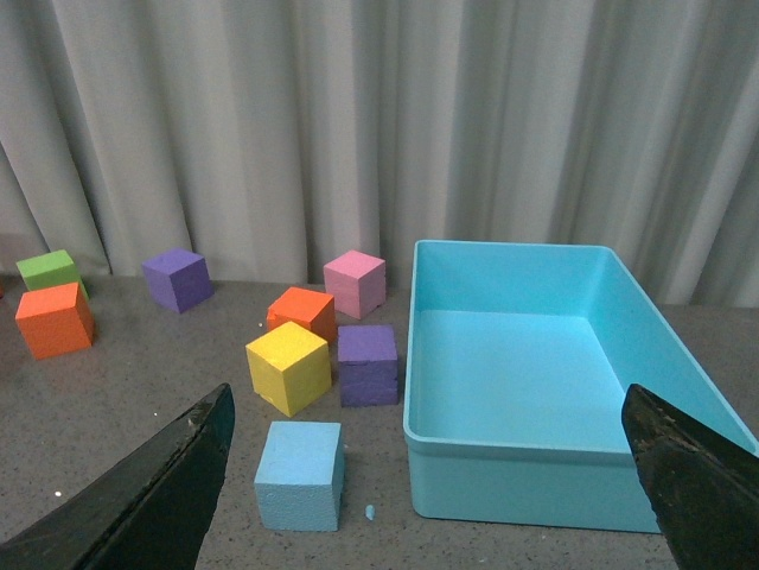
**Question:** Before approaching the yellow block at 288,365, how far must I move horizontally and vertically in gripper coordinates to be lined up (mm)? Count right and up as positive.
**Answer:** (-96, -215)

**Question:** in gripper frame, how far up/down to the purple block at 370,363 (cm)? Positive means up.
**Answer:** -22.2

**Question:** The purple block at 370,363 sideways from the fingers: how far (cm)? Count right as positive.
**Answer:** -1.8

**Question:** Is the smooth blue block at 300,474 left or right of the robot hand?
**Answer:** left

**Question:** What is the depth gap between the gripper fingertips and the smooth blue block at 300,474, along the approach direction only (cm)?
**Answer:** 16.0

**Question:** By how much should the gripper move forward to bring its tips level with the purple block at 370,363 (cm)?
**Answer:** 28.7

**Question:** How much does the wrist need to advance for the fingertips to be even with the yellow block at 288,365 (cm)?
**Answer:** 27.6

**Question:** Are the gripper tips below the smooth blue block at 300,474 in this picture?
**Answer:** no

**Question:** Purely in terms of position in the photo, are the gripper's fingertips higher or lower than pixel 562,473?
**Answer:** higher

